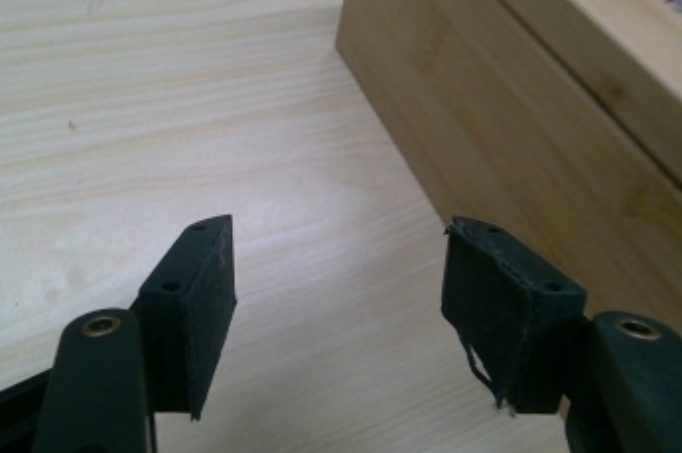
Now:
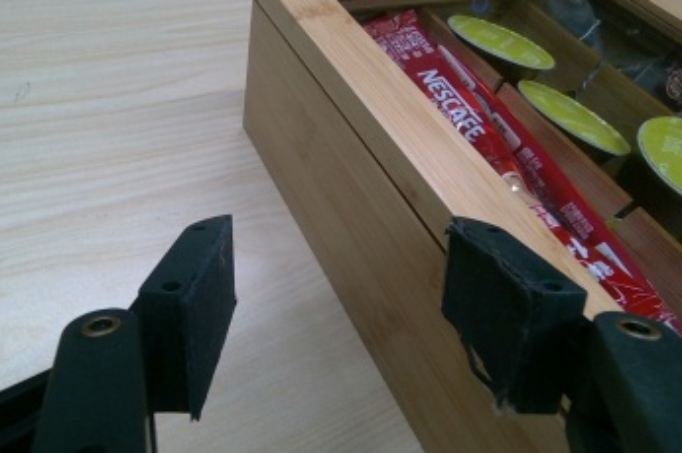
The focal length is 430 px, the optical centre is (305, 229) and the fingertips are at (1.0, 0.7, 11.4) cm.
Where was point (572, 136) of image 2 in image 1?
out of view
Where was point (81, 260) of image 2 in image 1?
[165, 185]
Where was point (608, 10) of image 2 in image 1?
out of view
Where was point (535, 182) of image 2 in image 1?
out of view
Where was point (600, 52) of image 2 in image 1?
out of view
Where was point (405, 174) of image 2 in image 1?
[606, 65]
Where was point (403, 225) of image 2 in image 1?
[587, 135]
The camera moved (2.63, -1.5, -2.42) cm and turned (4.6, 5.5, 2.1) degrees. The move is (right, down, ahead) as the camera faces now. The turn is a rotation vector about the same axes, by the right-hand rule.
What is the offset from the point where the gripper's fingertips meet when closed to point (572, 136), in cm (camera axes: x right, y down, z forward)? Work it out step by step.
In image 1: out of view, so can't triangulate
Estimated depth ≈ 16.3 cm
Right of the camera = (x − centre x) × depth / focal length = (572 − 305) × 16.3 / 430 = 10.1 cm
Down from the camera = (y − centre y) × depth / focal length = (136 − 229) × 16.3 / 430 = -3.5 cm
Offset = (right, down, depth) − fingertips = (10.1, -3.5, 16.3) − (1.0, 0.7, 11.4) = (9.1, -4.2, 4.9) cm
Between the fingers? no
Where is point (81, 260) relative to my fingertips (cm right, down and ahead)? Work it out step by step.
In image 1: (165, 185)
Lens distortion: small
With the camera's turn undone = (165, 185) rotated by (-4.6, -5.5, -2.1) degrees = (118, 225)
Parallax in x = 118 − 81 = 37 px
Pixels from centre = 118 − 305 = -187 px
Depth = (focal length × move right − pixels from centre × move ahead) / parallax = (430 × 2.63 − (-187) × (-2.42)) / 37 = (1130.9 − 452.54) / 37 = 678.36 / 37 = 18.3 cm
Right of the camera = (x − centre x) × depth / focal length = (81 − 305) × 18.3 / 430 = -9.5 cm
Down from the camera = (y − centre y) × depth / focal length = (260 − 229) × 18.3 / 430 = 1.3 cm
Offset = (right, down, depth) − fingertips = (-9.5, 1.3, 18.3) − (1.0, 0.7, 11.4) = (-10.5, 0.6, 6.9) cm
Between the fingers? no
